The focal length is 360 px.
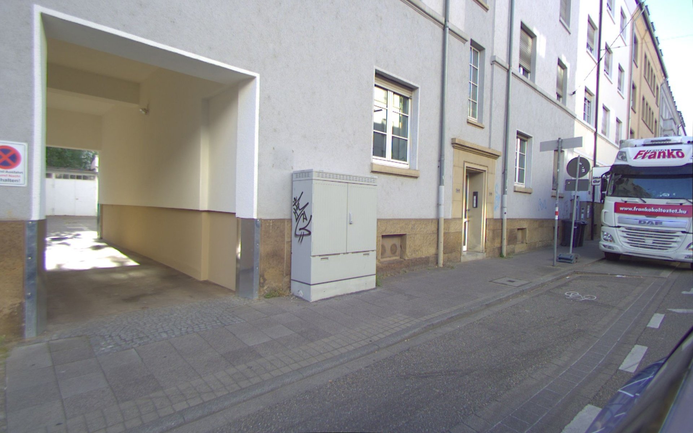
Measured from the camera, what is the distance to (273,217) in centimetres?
528

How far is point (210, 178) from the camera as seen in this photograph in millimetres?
6214

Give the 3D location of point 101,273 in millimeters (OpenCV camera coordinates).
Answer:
(-4348, 1070, 6483)

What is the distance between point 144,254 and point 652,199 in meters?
13.7

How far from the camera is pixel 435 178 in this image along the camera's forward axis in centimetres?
822

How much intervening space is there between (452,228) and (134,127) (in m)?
8.48

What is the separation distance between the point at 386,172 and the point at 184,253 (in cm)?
419

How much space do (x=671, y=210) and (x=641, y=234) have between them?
36.0 inches

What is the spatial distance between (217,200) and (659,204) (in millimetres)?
11584

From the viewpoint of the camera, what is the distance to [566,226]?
591 inches

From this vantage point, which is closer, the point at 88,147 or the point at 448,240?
the point at 448,240

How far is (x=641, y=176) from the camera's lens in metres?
10.5

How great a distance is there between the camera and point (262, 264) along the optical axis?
5189mm

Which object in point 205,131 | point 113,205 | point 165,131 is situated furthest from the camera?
point 113,205

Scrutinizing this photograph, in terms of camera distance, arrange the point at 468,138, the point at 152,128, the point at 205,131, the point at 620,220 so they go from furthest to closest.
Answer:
1. the point at 620,220
2. the point at 468,138
3. the point at 152,128
4. the point at 205,131

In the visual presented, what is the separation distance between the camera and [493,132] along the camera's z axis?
1018 centimetres

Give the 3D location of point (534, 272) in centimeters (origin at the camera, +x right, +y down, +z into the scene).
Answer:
(432, 130, 805)

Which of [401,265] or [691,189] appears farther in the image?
[691,189]

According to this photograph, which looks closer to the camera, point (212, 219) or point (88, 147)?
point (212, 219)

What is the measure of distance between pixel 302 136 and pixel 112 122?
882 cm

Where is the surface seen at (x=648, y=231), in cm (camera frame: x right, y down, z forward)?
(869, 53, 1016)

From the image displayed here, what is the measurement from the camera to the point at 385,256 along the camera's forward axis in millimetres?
7293

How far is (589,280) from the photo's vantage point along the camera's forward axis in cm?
761
